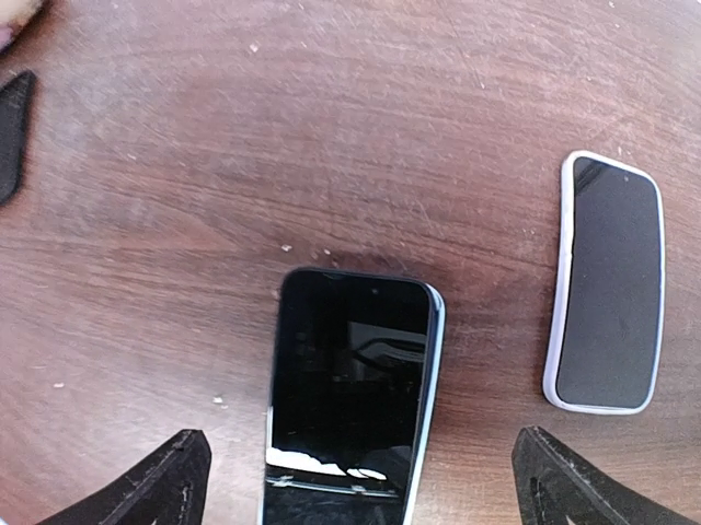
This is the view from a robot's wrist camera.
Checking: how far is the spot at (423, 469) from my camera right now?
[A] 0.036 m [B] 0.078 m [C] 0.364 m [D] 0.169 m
[D] 0.169 m
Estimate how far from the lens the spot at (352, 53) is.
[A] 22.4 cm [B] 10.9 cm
[A] 22.4 cm
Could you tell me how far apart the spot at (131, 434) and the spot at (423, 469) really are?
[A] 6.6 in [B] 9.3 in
[A] 6.6 in
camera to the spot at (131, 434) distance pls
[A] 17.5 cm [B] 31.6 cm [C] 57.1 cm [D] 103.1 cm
[A] 17.5 cm
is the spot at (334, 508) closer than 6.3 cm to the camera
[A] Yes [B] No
[B] No
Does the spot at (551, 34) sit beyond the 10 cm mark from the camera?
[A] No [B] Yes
[B] Yes
